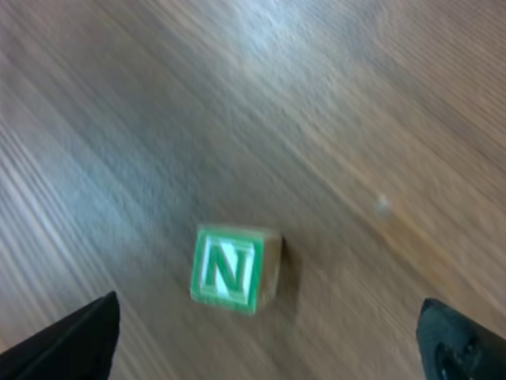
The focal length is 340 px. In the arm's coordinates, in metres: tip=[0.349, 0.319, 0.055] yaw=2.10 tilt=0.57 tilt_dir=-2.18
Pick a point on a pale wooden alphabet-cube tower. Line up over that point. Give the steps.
Pale wooden alphabet-cube tower: at (237, 251)
Spot straight below the gripper: (306, 275)
Gap right in the picture: about -0.021 m
Gap up in the picture: about 0.013 m
Picture right, in the arm's axes = (cos(yaw), sin(yaw)) = (cos(2.10), sin(2.10)) = (-0.505, 0.863)
Picture up, in the arm's axes = (-sin(yaw), cos(yaw)) = (-0.863, -0.505)
Move = gap right * picture right + gap up * picture up = -0.021 * (-0.505, 0.863) + 0.013 * (-0.863, -0.505) = (-0.001, -0.025) m
Goal = tip + move = (0.349, 0.319) + (-0.001, -0.025) = (0.348, 0.294) m
Distance to move = sqrt((-0.001)^2 + (-0.025)^2) = 0.025 m
Already lined up (within 0.02 m)? 0.025 >= 0.02, so no
